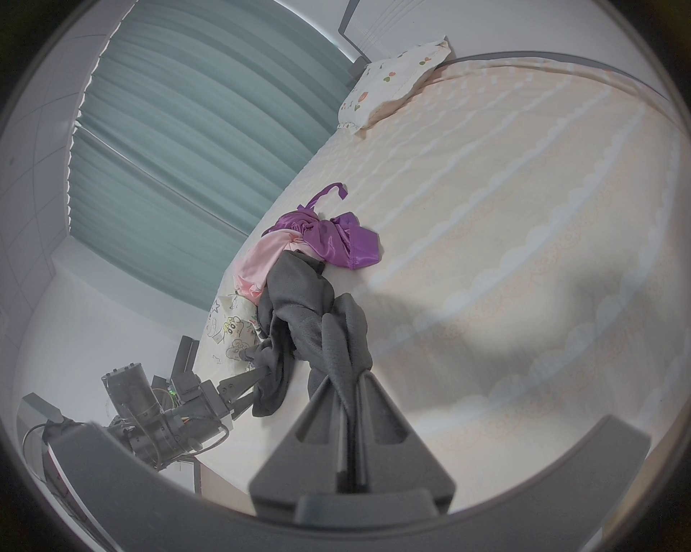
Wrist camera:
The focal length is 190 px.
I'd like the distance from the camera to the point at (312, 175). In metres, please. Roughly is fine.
The point at (312, 175) sits about 0.74 metres away.
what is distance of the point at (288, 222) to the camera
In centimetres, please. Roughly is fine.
34 centimetres, roughly.
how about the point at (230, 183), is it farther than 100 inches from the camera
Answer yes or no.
No.
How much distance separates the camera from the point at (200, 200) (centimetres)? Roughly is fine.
It's roughly 137 centimetres from the lens.
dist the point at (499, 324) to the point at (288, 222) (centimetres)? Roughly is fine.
Estimated: 35 centimetres.
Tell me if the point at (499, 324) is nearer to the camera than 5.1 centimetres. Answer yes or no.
No.
